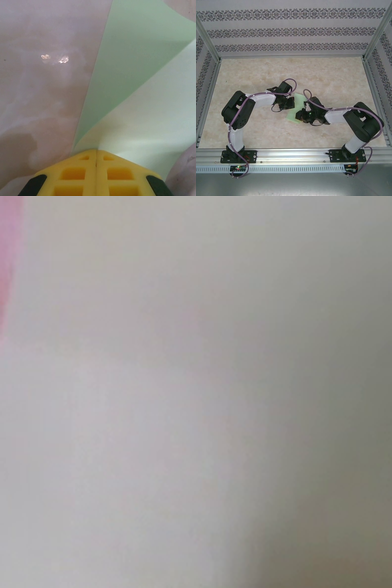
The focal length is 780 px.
depth reading for point column 101, row 426:
0.114 metres
point column 97, row 230 depth from viewpoint:
0.104 metres
deeper of point column 325, row 213 and point column 222, row 480:
point column 222, row 480
true distance point column 325, row 213 to point column 212, row 214:
0.016 metres
nearer the camera, point column 74, row 551 or point column 4, row 569:
point column 74, row 551
point column 212, row 214 depth value:
0.087 metres
